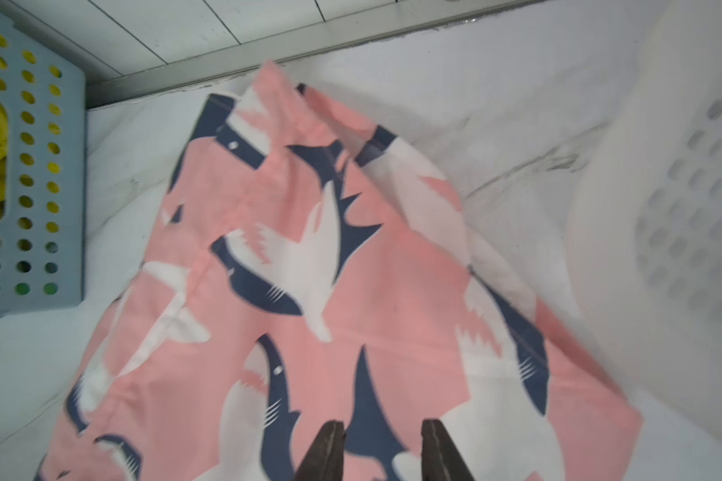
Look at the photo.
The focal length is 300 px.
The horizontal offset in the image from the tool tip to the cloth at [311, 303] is 2 in left.
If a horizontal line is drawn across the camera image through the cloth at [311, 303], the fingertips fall below it.
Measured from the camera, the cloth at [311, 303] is 7 in away.
